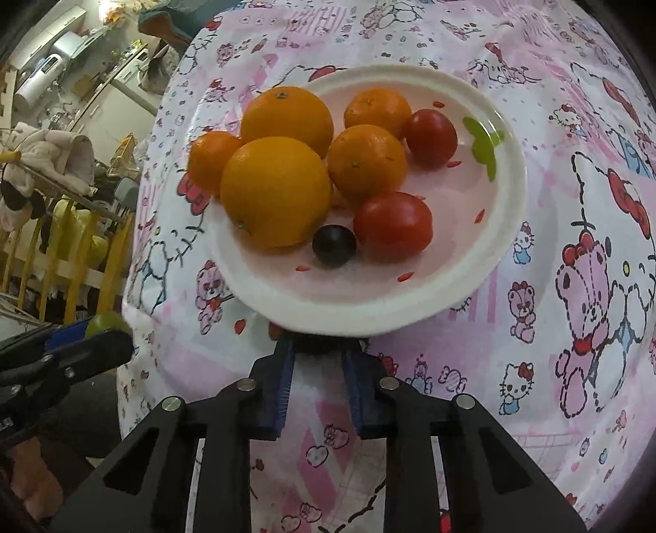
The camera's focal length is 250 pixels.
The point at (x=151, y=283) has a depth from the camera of 6.9 inches.
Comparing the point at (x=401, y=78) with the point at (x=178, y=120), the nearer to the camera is the point at (x=401, y=78).
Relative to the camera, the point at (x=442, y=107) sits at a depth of 5.0 inches.
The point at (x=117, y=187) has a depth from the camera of 52.6 inches.
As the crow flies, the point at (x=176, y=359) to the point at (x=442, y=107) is 10.0 inches.
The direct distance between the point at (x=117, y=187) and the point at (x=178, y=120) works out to 67.2 inches.
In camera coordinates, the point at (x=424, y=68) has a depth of 4.8 inches.
